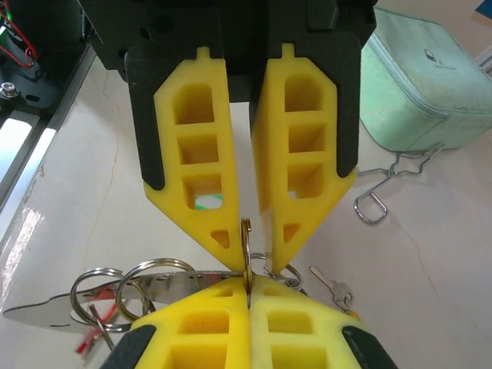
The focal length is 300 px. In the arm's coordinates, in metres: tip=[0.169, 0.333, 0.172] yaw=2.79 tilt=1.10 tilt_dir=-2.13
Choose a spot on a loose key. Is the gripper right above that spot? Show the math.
Loose key: at (332, 287)
Spot straight below the gripper: (162, 344)
Offset right in the image ≈ 0.155 m
Offset up in the image ≈ 0.058 m
Image right, in the arm's axes = (cos(yaw), sin(yaw)) = (cos(2.79), sin(2.79)) = (-0.939, 0.344)
Image up, in the arm's axes = (-sin(yaw), cos(yaw)) = (-0.344, -0.939)
Move = offset right × image right + offset up × image up = 0.155 × (-0.939, 0.344) + 0.058 × (-0.344, -0.939) = (-0.165, -0.001) m
New position = tip + move = (0.169, 0.333) + (-0.165, -0.001) = (0.004, 0.332) m
Length of the move = √((-0.165)² + (-0.001)²) = 0.165 m
Lined up (within 0.02 m)? 0.165 ≥ 0.02, so no
